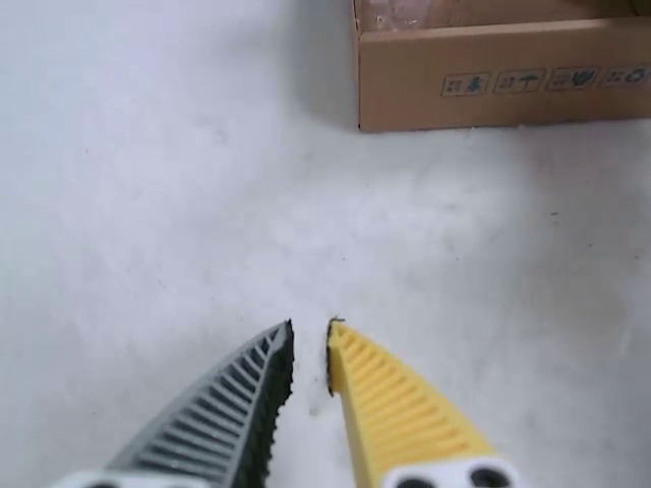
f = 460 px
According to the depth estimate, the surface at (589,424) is 159 mm from the camera.
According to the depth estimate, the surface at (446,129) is 220 mm from the camera.
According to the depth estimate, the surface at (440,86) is 197 mm from the camera.
